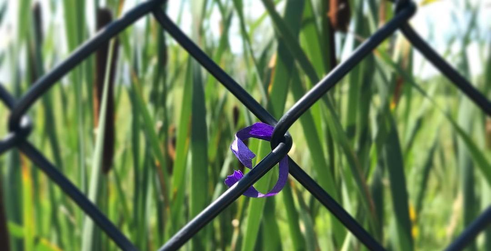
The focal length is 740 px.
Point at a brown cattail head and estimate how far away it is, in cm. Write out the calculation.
Position in the image: (99, 89)
Opposite edges: (103, 8), (106, 173)
Apparent size = √((106 − 103)² + (173 − 8)²) = 165 px
Physical size ≈ 15.5 cm
Distance from the camera = focal length × physical size ÷ apparent size = 740 × 15.5 ÷ 165 = 69.5 cm
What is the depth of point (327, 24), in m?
0.637
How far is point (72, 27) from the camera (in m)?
0.670
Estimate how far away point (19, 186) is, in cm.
77.6
